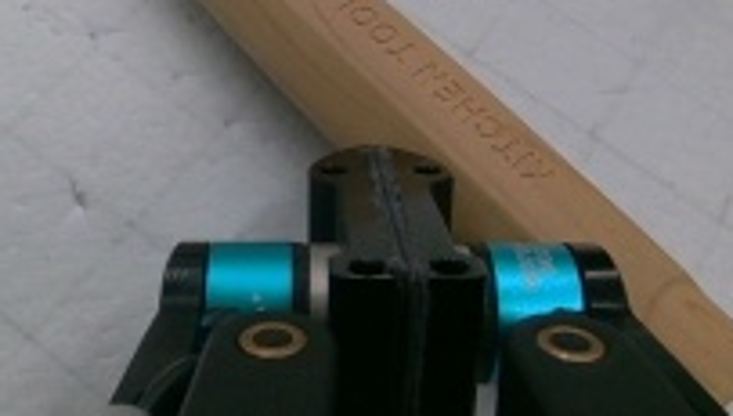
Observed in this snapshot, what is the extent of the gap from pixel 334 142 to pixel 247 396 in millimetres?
60

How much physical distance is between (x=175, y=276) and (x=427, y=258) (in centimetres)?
2.5

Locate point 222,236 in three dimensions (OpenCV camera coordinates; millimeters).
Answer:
(-21, 4, 111)

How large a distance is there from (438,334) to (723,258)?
0.074 metres

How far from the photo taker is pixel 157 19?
0.124 metres

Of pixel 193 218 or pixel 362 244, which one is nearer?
pixel 362 244

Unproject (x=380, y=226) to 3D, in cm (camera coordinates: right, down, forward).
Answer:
(0.1, 0.2, 8.1)

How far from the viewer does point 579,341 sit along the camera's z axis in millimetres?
71

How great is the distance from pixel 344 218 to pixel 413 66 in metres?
0.030

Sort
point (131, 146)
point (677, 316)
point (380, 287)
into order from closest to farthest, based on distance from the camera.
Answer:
point (380, 287) → point (677, 316) → point (131, 146)

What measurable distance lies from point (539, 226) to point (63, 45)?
0.251 feet

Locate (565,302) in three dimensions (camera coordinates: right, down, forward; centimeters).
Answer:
(1.9, 0.9, 7.9)

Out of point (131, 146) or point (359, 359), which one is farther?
point (131, 146)

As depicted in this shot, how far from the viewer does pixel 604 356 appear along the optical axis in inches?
2.71

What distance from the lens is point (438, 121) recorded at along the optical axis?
9.8cm

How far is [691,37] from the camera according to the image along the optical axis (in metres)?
0.147

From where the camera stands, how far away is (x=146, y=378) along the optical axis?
2.76 inches

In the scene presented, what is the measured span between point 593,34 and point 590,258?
73 millimetres

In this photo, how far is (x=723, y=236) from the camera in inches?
5.14

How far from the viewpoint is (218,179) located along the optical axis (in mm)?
115

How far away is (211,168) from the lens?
0.115 m

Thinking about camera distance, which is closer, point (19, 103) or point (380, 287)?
point (380, 287)

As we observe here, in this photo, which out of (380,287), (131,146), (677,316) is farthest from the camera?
(131,146)
